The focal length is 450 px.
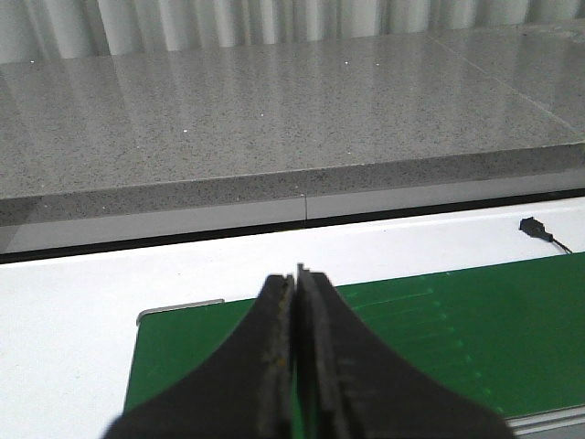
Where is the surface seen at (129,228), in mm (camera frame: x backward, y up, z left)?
(-598, -39, 218)

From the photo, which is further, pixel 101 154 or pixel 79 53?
pixel 79 53

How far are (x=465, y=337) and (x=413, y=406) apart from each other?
0.349m

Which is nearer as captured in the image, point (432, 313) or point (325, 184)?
point (432, 313)

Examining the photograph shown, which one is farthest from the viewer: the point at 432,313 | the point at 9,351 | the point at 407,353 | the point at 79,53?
the point at 79,53

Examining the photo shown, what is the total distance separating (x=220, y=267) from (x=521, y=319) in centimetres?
34.1

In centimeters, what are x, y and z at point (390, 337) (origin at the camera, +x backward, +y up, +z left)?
(-37.9, -11.7, -8.2)

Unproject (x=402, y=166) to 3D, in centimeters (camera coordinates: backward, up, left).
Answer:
(-58.5, 4.2, -14.2)

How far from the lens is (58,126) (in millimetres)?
724

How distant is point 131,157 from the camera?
62.0cm

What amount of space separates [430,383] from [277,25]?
1.088 meters

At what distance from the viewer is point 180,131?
68.8cm

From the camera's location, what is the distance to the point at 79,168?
0.602 metres

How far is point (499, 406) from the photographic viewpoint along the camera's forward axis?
32.2cm

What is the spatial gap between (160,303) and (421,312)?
295mm

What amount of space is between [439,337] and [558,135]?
1.300 ft

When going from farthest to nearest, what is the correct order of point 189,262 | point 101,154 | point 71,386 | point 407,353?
point 101,154 > point 189,262 > point 71,386 > point 407,353

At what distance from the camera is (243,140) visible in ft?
2.134

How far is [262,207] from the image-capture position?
60.4cm

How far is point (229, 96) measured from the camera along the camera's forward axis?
0.802 m

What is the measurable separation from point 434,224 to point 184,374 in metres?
0.400

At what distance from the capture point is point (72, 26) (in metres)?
1.026

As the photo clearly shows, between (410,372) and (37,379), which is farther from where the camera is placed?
(37,379)
